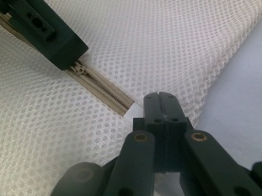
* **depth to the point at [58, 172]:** 0.083 m.
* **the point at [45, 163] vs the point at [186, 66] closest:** The point at [45, 163].
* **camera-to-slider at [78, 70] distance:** 0.110 m.
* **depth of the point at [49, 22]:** 0.108 m.
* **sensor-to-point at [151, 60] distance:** 0.125 m.
